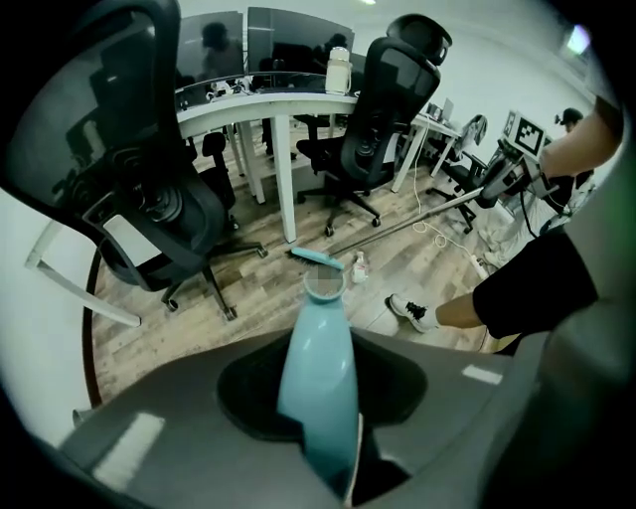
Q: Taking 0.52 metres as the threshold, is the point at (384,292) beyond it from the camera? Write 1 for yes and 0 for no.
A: 1
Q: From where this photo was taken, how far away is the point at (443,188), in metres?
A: ~1.678 metres
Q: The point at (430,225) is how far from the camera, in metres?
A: ~1.159 metres
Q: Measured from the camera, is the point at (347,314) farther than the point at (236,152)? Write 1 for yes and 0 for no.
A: 0
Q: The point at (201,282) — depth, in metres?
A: ~0.726 metres
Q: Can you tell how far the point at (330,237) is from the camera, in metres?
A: ~0.988 metres
